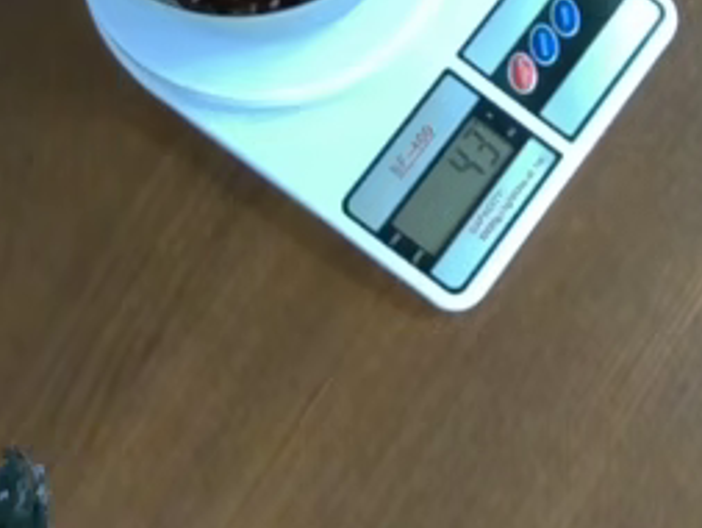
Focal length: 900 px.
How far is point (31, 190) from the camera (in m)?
0.36
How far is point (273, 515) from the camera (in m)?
0.33
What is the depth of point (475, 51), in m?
0.35
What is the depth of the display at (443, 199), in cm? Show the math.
Real size ≈ 5.3 cm
Opposite edges: (411, 241), (496, 131)
Apparent size = sqrt((496 - 411)^2 + (241 - 131)^2) = 139 px
Distance from the camera = focal length * real size / apparent size = 900 * 5.3 / 139 = 34.3 cm
